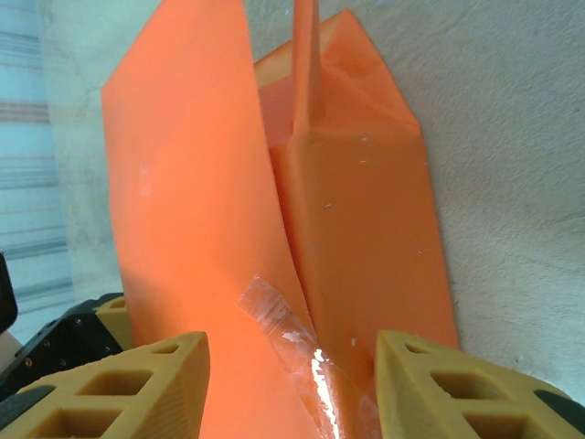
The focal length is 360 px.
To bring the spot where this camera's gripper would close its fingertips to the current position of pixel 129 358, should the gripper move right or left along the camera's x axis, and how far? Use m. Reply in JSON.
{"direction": "left", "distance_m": 0.035}

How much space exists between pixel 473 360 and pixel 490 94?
0.087m

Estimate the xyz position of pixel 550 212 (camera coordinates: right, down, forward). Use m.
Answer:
(0.080, -0.001, 0.110)

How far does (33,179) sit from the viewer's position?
0.588m

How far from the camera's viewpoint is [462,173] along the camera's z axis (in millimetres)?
128

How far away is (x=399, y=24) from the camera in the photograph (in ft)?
0.447

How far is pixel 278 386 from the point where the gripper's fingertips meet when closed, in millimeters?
14

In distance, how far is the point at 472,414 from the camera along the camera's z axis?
59 mm

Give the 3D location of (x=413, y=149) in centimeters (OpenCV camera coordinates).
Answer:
(4.2, -2.3, 12.3)

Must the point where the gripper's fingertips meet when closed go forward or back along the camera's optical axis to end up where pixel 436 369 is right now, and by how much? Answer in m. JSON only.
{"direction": "back", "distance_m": 0.023}

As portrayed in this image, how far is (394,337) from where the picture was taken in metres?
0.086

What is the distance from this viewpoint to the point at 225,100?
0.100m

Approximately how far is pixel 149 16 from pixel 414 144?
0.837 ft

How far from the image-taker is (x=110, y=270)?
0.442m

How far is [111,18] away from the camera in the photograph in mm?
333

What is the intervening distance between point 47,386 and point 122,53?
0.338m

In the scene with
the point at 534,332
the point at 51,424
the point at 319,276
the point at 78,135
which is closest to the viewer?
the point at 51,424

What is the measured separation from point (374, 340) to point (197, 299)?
0.209 feet

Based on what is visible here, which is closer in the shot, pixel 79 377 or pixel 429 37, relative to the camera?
pixel 79 377

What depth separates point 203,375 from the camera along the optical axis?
0.090 m

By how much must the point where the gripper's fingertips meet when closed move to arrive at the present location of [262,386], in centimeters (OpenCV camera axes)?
(-0.9, 1.6, 1.1)

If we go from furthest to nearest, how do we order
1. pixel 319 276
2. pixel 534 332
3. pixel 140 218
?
pixel 140 218 > pixel 534 332 > pixel 319 276

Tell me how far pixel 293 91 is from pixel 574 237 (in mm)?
94

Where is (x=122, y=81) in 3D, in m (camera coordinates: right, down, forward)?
(-0.078, -0.063, 0.166)

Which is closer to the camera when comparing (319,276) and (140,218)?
(319,276)

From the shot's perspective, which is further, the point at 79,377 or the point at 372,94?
the point at 372,94

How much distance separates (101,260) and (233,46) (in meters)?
0.443
